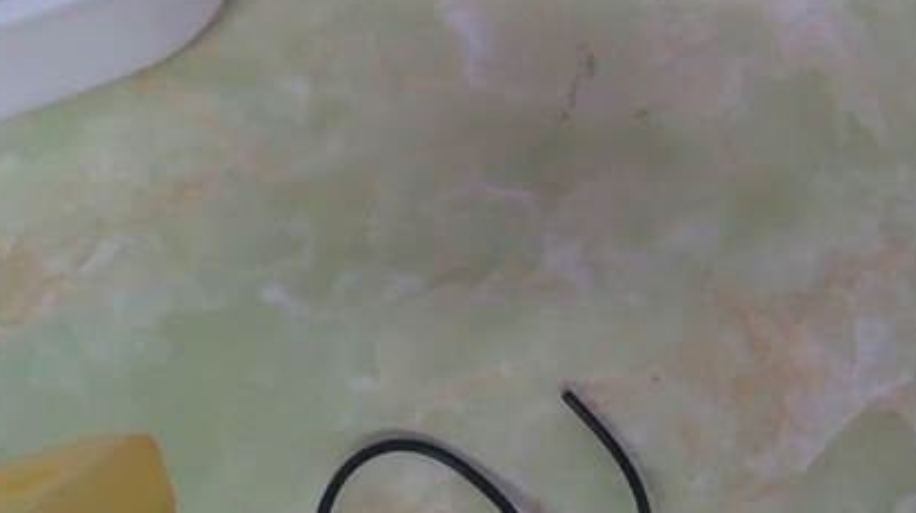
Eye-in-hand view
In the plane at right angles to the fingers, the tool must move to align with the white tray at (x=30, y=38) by 0.133 m to the left and 0.007 m up.
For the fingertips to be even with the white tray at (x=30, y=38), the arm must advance 0.124 m.
